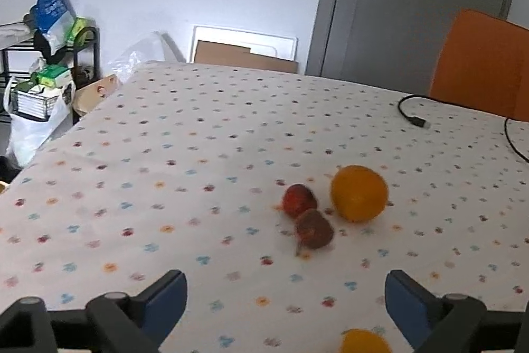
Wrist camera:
### Hey, can you tell me if the larger orange fruit @ (358,189) is wider than 28 mm?
Yes.

### Which lateral direction should the larger orange fruit @ (358,189) be displaced in so that it is horizontally centred in the frame, the camera remaining stationary?
Left.

### Measured from the camera's view, what's the offset of the larger orange fruit @ (358,189) from the dark brown-red fruit @ (299,198) in left/right, up/down and forward/back? Use mm. A rough figure will do.
41 mm to the right / 6 mm up / 5 mm forward.

